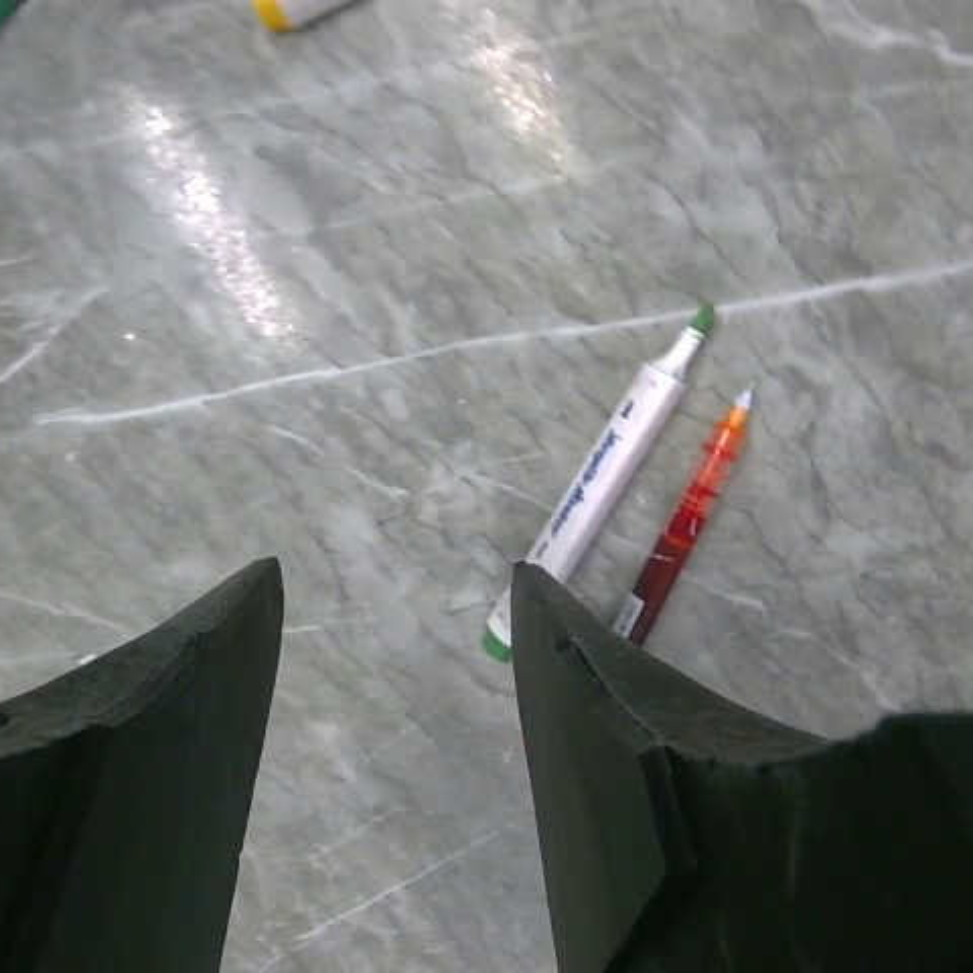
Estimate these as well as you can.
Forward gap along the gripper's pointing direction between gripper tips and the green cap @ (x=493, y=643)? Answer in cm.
3.3 cm

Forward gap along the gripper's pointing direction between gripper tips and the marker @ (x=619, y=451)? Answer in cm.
6.1 cm

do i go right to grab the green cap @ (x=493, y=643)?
yes

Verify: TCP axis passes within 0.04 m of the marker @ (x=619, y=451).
no

